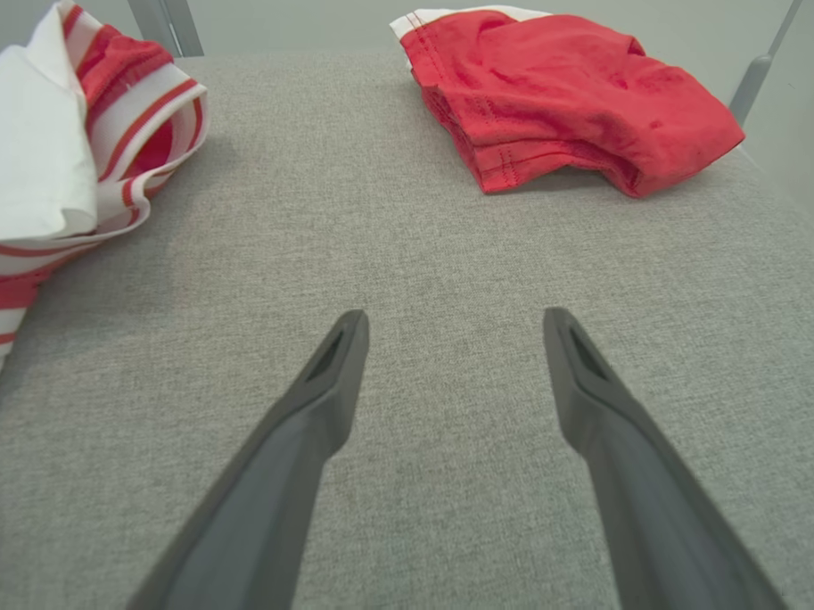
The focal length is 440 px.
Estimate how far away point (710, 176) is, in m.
0.262
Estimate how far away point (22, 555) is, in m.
0.121
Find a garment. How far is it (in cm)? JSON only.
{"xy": [552, 98], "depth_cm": 22.4}
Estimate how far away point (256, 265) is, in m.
0.188
